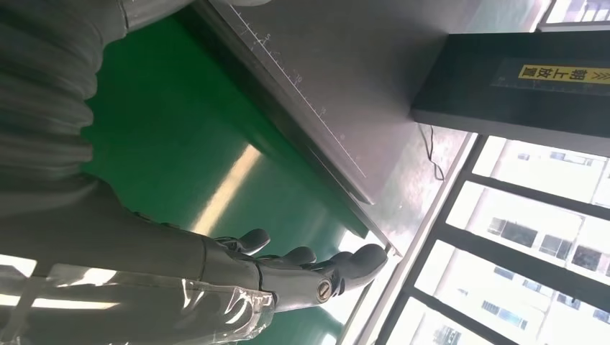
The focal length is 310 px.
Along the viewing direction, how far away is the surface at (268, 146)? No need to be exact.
I'd estimate 37 centimetres.

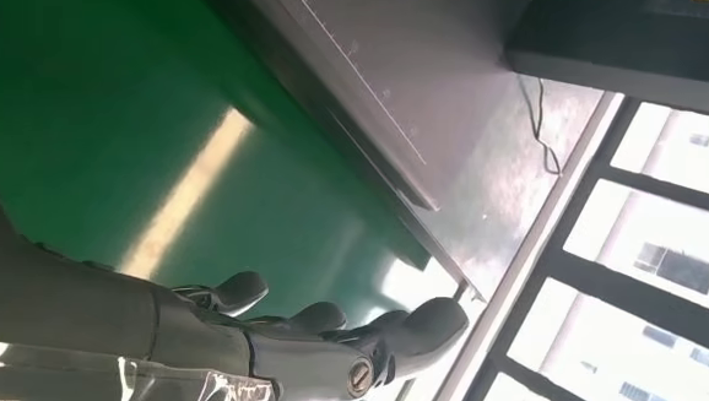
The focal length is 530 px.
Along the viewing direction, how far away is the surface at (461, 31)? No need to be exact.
I'd estimate 40 centimetres.

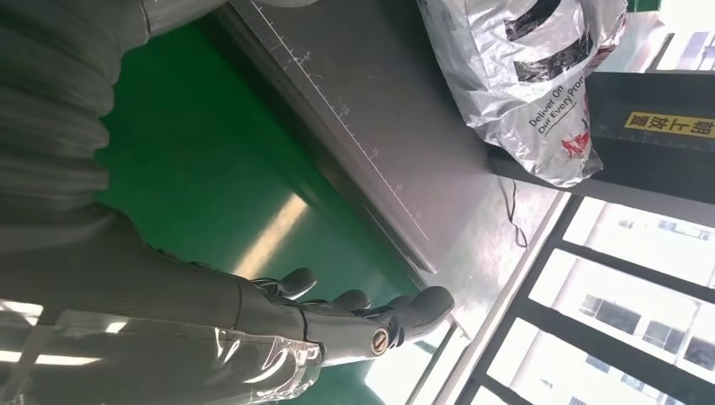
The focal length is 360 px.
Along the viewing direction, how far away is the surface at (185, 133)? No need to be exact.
I'd estimate 26 centimetres.

